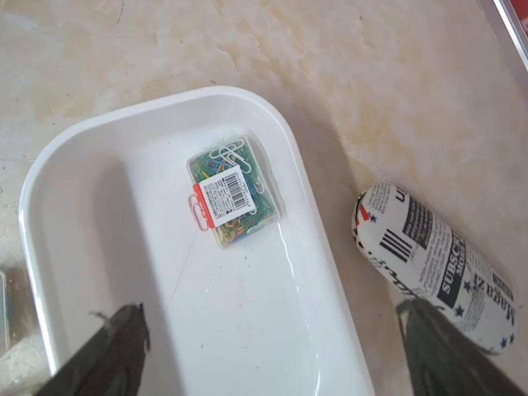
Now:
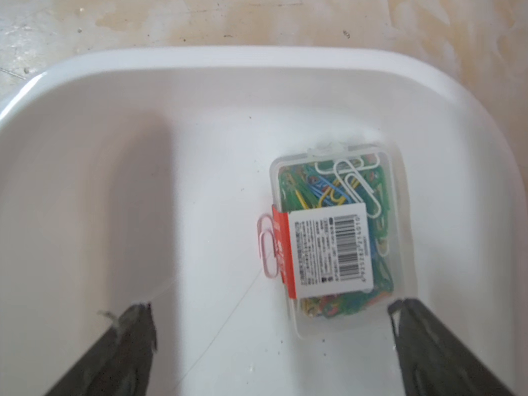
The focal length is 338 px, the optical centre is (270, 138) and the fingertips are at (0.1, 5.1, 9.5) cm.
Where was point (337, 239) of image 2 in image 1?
[229, 188]
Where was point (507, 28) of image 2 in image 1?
[300, 54]
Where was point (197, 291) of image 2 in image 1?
[162, 253]
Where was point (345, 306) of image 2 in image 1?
[247, 227]
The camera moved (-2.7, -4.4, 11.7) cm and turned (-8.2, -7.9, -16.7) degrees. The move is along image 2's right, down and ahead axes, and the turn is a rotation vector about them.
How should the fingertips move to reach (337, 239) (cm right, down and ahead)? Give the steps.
In image 1: (229, 188)
Lens distortion: small
Corrected for the turn = (229, 188) rotated by (8.2, 7.9, 16.7) degrees = (270, 133)
Disparity in y = 133 − 239 = -106 px
Pixels from centre = 133 − 138 = -5 px
Depth = (focal length × move down − pixels from centre × move ahead) ÷ disparity = (338 × (-4.4) − (-5) × 11.7) ÷ (-106) = (-1487.2 − (-58.5)) ÷ (-106) = -1428.7 ÷ (-106) = 13.5 cm
Right of the camera ≈ 2.7 cm
Down from the camera ≈ 3.7 cm
From the fingertips = (right, down, depth) − fingertips = (2.7, 3.7, 13.5) − (0.1, 5.1, 9.5) = (2.6, -1.4, 4.0) cm
Between the fingers? no
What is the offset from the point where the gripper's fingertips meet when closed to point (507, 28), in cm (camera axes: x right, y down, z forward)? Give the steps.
In image 1: (300, 54)
Lens distortion: small
Corrected for the turn = (300, 54) rotated by (8.2, 7.9, 16.7) degrees = (382, 18)
Disparity in x = 382 − 507 = -125 px
Pixels from centre = 382 − 270 = 112 px
Depth = (focal length × move right − pixels from centre × move ahead) ÷ disparity = (338 × (-2.7) − 112 × 11.7) ÷ (-125) = (-912.6 − 1310.4) ÷ (-125) = -2223 ÷ (-125) = 17.8 cm
Right of the camera ≈ 12.5 cm
Down from the camera ≈ -5.4 cm
From the fingertips = (right, down, depth) − fingertips = (12.5, -5.4, 17.8) − (0.1, 5.1, 9.5) = (12.4, -10.5, 8.3) cm
Between the fingers? no
